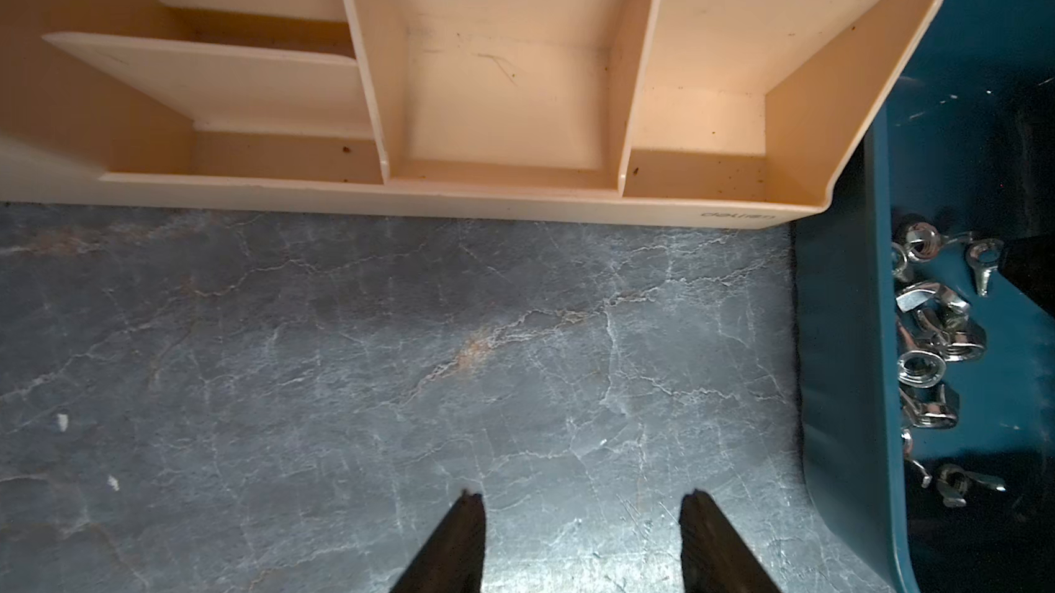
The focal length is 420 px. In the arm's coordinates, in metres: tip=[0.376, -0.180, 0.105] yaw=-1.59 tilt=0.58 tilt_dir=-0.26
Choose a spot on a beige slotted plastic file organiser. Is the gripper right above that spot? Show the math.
Beige slotted plastic file organiser: pixel (216, 2)
Spot straight below the gripper: (550, 414)
Gap right in the picture ≈ -0.119 m
Gap up in the picture ≈ 0.143 m
Picture right, in the arm's axes = (cos(yaw), sin(yaw)) = (cos(-1.59), sin(-1.59)) = (-0.019, -1.000)
Picture up, in the arm's axes = (-sin(yaw), cos(yaw)) = (1.000, -0.019)
Move = gap right × picture right + gap up × picture up = -0.119 × (-0.019, -1.000) + 0.143 × (1.000, -0.019) = (0.145, 0.116) m
New position = tip + move = (0.376, -0.180) + (0.145, 0.116) = (0.521, -0.064) m
Distance to move = √(0.145² + 0.116²) = 0.186 m
Lined up (within 0.02 m)? 0.186 ≥ 0.02, so no
